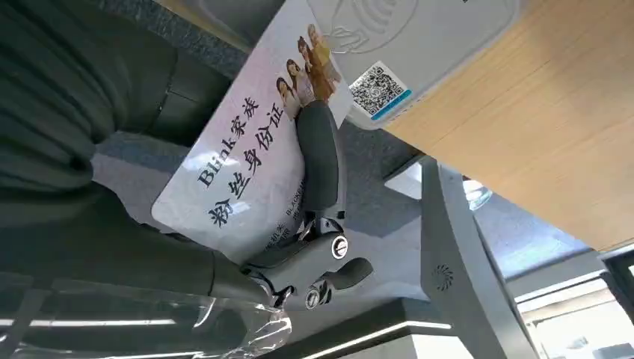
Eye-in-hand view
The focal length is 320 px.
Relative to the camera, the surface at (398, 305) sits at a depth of 3.06 meters.
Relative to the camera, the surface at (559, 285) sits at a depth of 2.90 meters.
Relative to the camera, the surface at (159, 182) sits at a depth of 1.37 meters.
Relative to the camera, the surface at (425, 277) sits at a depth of 1.24 meters.
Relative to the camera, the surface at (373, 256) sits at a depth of 2.20 meters.
